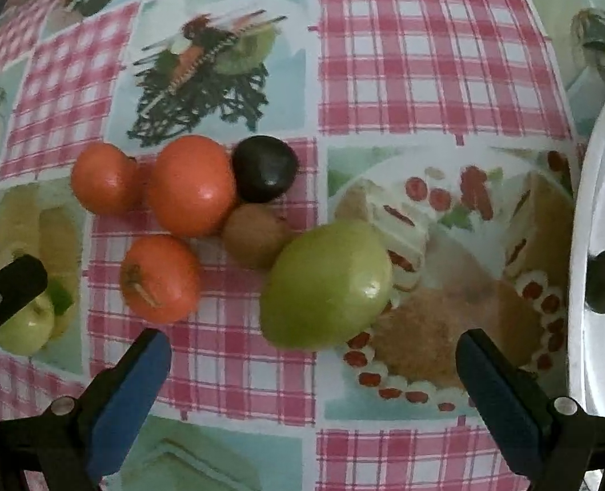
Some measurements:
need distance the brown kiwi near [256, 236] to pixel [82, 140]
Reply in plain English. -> Measured in 3D, the distance from the brown kiwi near [256, 236] to pixel [82, 140] is 140 millimetres.
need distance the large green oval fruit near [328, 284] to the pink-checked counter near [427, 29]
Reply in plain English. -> Measured in 3D, the distance from the large green oval fruit near [328, 284] to the pink-checked counter near [427, 29] is 135 millimetres.
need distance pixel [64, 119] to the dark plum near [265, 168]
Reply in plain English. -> Measured in 3D, the distance from pixel [64, 119] to the dark plum near [265, 168] is 161 millimetres.
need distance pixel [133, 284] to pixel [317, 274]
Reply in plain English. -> Measured in 3D, the distance from pixel [133, 284] to pixel [317, 274] is 70 millimetres.
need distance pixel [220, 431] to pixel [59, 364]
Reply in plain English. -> Measured in 3D, the distance from pixel [220, 431] to pixel [59, 364] is 110 millimetres.
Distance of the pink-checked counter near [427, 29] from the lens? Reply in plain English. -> Measured from the camera, the pink-checked counter near [427, 29] is 143 millimetres away.
